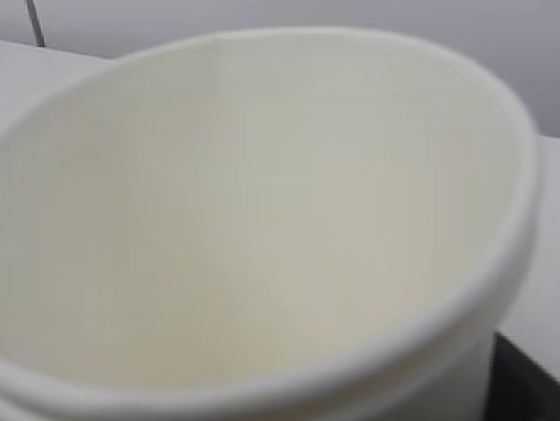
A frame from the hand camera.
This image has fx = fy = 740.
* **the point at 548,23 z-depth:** 0.28 meters
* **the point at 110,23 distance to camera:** 0.40 meters
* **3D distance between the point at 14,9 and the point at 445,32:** 0.26 meters
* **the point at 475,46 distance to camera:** 0.30 meters
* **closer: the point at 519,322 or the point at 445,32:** The point at 519,322
